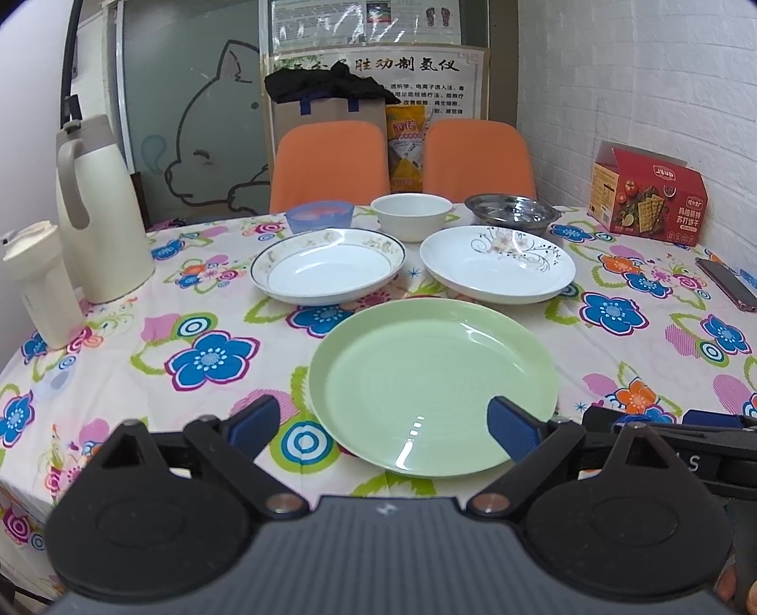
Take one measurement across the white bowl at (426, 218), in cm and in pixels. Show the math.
Real span: about 9.1 cm
Edge pixels: (377, 217), (445, 217)
Span in the image = 445 - 377 = 68 px
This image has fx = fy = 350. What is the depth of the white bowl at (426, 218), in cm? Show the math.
Depth = focal length * real span / span in the image = 350 * 9.1 / 68 = 46.8 cm
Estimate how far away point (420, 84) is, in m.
1.24
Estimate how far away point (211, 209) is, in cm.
149.3
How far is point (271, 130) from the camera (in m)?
1.27
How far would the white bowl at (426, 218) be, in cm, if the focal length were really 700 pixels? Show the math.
Depth = focal length * real span / span in the image = 700 * 9.1 / 68 = 93.7 cm
